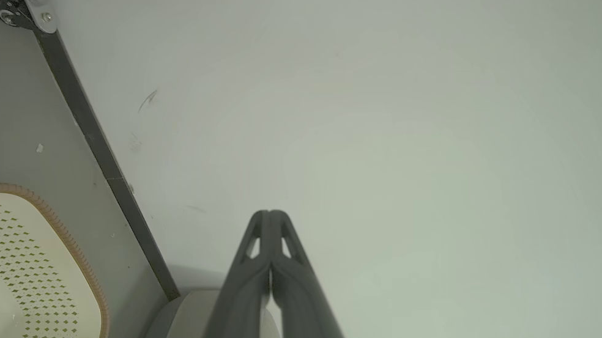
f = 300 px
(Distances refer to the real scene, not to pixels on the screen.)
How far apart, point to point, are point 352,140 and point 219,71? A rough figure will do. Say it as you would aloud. nine inches
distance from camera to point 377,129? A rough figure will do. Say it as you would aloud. seventeen inches
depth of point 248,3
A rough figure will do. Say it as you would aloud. fifteen inches
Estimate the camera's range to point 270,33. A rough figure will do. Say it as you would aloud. sixteen inches
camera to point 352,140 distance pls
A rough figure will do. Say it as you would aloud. eighteen inches
